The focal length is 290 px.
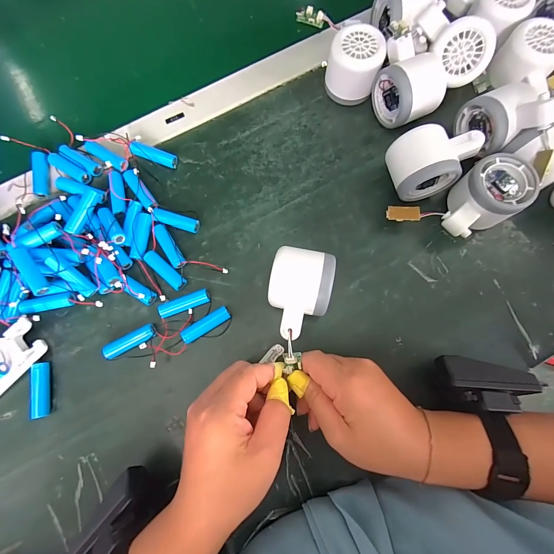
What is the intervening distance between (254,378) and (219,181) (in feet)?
0.724

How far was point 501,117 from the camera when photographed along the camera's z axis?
280 mm

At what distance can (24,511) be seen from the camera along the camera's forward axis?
0.270m

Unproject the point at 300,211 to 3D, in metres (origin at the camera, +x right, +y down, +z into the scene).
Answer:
(0.026, -0.073, 0.324)

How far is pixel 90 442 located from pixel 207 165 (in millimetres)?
310

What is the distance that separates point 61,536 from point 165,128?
0.420m

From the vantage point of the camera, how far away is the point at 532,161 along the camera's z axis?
0.920ft

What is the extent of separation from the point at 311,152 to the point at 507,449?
325mm

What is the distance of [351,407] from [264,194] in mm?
231

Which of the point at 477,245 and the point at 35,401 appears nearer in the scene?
the point at 35,401

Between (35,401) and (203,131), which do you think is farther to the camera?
(203,131)

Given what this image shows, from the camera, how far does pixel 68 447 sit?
0.278m

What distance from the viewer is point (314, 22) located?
33.1cm

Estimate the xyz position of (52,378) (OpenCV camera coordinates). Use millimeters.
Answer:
(-223, 101, 290)

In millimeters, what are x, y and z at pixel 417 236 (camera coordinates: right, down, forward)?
(152, -44, 314)

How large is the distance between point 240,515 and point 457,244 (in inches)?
12.37

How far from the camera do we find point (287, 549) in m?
0.217

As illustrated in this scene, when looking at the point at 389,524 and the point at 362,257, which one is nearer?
the point at 389,524

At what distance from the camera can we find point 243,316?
30.1 centimetres

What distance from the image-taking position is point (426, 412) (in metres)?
0.241

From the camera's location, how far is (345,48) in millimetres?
303
